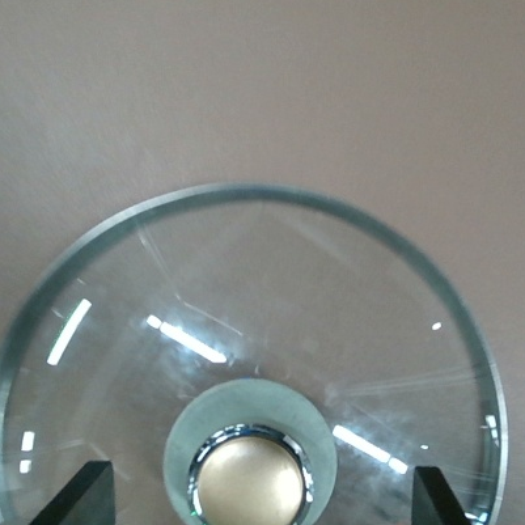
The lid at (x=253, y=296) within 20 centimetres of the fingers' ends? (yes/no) yes
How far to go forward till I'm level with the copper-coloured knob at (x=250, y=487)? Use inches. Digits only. 0.7
